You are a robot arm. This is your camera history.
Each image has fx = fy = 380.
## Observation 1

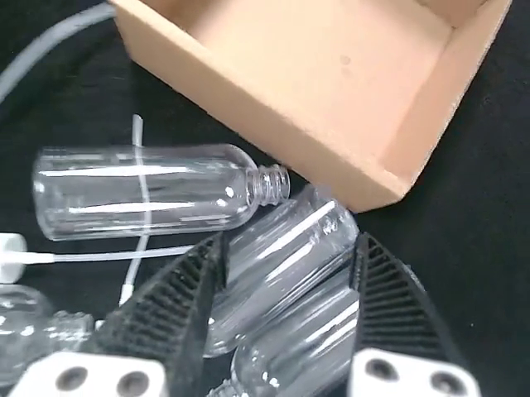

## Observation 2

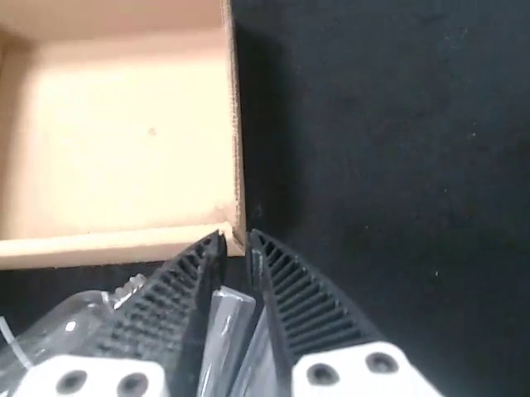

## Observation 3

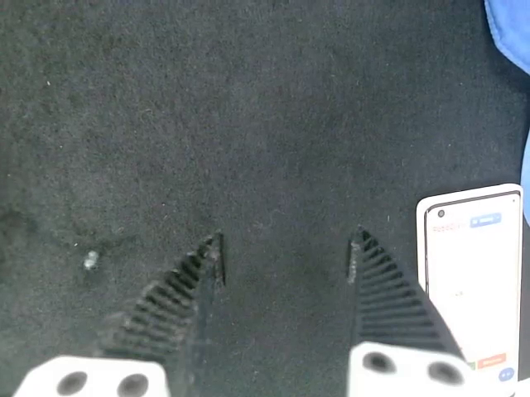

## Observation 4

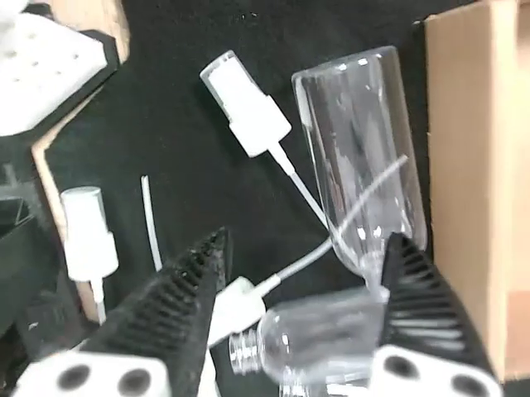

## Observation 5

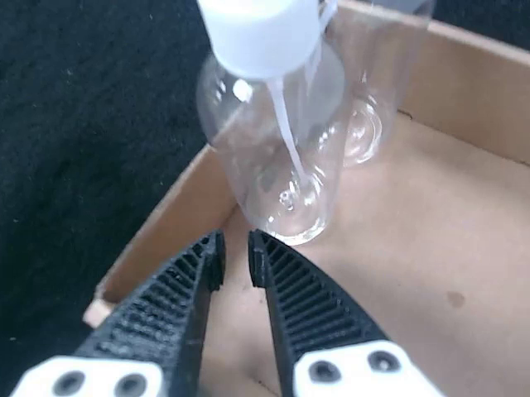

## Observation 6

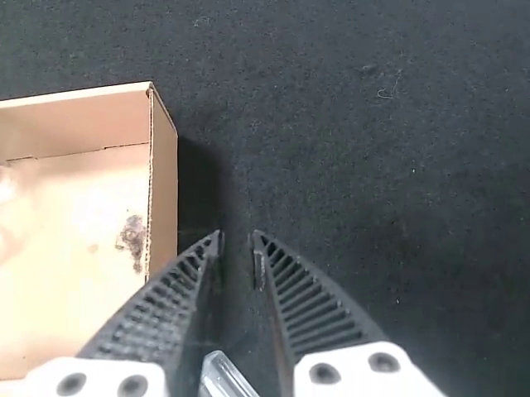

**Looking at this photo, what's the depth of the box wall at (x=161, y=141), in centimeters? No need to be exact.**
21 centimetres

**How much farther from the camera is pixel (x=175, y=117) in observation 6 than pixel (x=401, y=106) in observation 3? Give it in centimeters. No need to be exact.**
4 centimetres

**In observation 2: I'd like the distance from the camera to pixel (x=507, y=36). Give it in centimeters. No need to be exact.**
22 centimetres

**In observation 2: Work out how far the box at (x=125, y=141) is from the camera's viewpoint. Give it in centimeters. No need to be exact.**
22 centimetres

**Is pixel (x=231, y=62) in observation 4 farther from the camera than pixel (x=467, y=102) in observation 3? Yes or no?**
no

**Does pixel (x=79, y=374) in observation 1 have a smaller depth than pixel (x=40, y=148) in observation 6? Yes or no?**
yes

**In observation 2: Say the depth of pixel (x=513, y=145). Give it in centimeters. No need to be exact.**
20 centimetres

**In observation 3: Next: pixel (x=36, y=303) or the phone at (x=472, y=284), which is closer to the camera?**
pixel (x=36, y=303)

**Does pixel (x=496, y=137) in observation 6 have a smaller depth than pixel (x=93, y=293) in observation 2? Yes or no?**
no

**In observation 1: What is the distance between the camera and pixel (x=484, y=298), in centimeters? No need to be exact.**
22 centimetres

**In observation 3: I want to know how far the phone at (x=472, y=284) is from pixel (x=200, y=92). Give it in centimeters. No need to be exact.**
21 centimetres

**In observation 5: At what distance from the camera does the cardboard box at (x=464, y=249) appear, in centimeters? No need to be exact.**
16 centimetres

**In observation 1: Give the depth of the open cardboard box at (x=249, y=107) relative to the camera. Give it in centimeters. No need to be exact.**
17 centimetres

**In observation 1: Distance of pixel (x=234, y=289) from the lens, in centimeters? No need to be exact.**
18 centimetres

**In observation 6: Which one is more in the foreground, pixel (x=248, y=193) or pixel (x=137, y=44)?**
pixel (x=248, y=193)

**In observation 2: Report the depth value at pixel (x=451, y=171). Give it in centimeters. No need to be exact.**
20 centimetres

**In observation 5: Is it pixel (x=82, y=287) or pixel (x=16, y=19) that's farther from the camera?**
pixel (x=16, y=19)

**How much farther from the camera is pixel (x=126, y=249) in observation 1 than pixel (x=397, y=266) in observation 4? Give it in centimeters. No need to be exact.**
9 centimetres

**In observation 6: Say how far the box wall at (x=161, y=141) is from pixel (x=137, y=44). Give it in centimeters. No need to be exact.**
13 centimetres

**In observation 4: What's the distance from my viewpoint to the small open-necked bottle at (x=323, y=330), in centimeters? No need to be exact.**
20 centimetres

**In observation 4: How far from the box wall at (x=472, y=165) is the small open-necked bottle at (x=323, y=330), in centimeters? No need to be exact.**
11 centimetres

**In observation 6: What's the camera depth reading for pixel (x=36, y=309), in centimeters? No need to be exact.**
22 centimetres

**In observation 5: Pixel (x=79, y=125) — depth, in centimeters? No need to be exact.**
21 centimetres

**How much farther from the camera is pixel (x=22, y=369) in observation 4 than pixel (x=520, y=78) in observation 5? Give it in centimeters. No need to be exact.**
8 centimetres

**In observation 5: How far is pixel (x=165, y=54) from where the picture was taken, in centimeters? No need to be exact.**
22 centimetres

